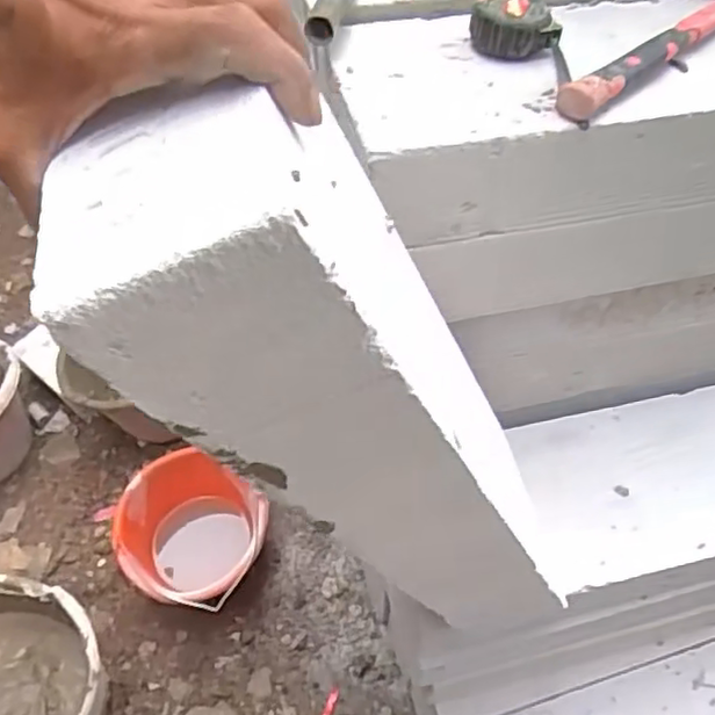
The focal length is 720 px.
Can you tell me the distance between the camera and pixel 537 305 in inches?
25.97

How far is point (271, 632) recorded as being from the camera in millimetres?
1121

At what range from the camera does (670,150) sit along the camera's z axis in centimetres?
55.1

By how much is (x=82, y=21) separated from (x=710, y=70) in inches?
19.82

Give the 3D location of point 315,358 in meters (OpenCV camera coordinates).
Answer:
(-0.016, 0.000, 0.280)

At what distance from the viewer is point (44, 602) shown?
0.98 metres

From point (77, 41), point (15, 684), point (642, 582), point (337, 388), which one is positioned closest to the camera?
point (77, 41)

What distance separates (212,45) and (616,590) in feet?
2.18

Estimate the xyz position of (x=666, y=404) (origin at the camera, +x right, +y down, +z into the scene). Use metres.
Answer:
(0.349, 0.053, 0.805)

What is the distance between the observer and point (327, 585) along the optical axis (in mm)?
1154

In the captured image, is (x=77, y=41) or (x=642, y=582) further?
(x=642, y=582)

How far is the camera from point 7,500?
1.26 metres

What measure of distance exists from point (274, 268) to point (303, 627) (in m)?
0.99

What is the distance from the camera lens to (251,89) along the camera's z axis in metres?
0.26

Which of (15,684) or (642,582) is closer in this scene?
(642,582)

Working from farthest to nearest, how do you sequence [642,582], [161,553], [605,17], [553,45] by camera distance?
1. [161,553]
2. [642,582]
3. [605,17]
4. [553,45]

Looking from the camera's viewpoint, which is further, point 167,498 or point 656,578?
point 167,498

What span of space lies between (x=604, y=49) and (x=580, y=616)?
1.834 ft

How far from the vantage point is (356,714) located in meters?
1.05

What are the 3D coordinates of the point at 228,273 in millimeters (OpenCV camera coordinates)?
(-42, -27, 235)

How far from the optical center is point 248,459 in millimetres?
334

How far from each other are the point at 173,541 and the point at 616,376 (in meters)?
0.85

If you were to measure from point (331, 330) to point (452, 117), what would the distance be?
1.025 feet
